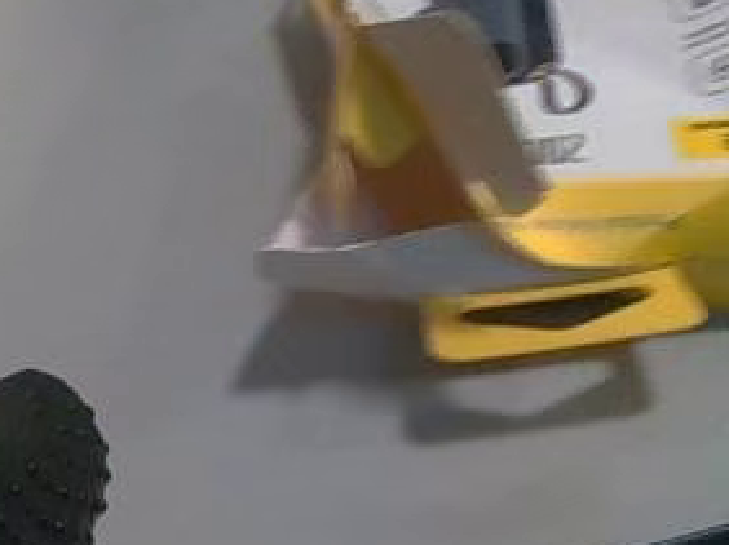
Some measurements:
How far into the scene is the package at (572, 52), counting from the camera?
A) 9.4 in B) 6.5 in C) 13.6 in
A
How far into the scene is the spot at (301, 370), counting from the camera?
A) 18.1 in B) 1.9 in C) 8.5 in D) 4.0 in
C
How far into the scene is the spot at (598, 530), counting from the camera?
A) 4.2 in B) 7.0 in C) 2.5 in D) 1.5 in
B
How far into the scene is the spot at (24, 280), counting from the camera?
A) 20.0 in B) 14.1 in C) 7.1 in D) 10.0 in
D
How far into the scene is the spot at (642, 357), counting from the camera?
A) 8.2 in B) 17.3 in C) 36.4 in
A
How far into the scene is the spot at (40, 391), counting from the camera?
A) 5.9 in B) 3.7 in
B
